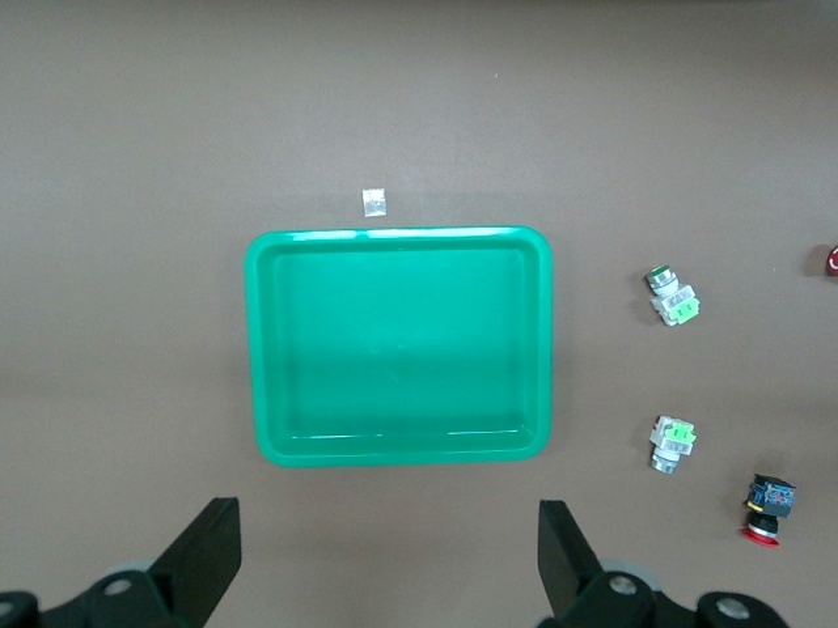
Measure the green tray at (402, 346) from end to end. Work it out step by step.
Actual span ≈ 33.0 cm
Edges: (251, 350), (550, 342)
Span in pixels = √((550 − 251)² + (350 − 342)²) = 299 px
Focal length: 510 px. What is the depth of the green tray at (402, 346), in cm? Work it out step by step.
Depth = focal length × actual span / span in pixels = 510 × 33.0 / 299 = 56.3 cm
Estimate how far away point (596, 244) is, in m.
0.58
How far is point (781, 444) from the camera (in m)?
0.62
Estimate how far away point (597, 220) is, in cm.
57.2
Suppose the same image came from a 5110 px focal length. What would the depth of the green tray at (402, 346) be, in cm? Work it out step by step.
Depth = focal length × actual span / span in pixels = 5110 × 33.0 / 299 = 564.0 cm
